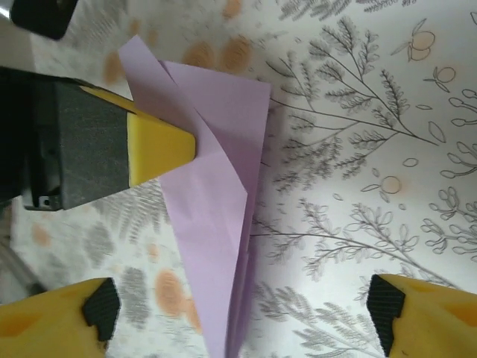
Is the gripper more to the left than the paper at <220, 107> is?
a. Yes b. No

b

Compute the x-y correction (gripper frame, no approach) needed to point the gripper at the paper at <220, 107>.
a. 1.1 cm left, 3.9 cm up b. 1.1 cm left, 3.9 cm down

a

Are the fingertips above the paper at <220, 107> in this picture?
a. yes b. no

b

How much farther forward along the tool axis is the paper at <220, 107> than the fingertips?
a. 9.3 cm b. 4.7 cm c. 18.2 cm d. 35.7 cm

a

